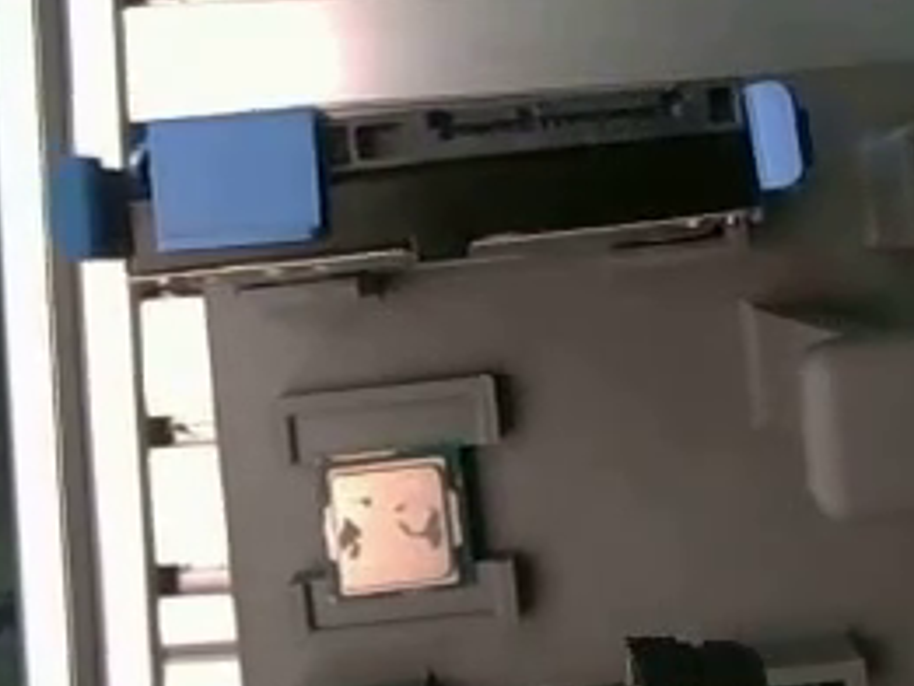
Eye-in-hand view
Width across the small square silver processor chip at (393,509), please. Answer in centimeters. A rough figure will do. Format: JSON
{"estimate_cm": 3}
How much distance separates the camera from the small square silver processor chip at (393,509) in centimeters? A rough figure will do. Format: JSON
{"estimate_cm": 35}
